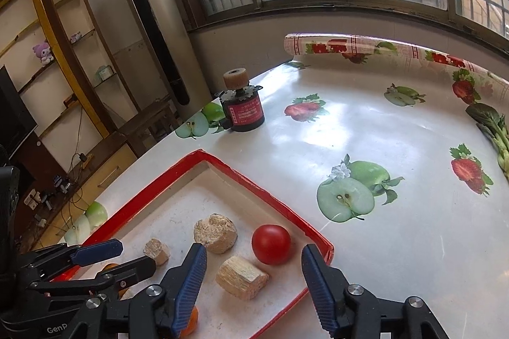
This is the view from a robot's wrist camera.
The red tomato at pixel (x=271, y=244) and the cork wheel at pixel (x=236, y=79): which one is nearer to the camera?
The red tomato.
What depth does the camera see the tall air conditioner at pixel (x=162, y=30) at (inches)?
49.1in.
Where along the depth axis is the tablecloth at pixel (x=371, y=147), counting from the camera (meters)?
0.238m.
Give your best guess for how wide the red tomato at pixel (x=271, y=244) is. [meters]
0.033m.
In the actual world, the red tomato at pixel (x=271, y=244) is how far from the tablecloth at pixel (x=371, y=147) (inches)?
7.1in.
